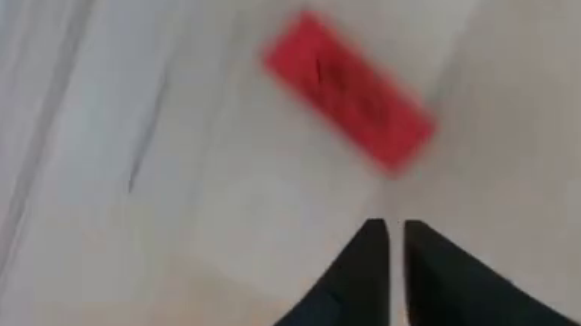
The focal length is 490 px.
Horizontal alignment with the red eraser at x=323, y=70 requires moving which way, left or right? left
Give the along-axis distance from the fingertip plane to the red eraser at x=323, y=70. approximately 39 millimetres
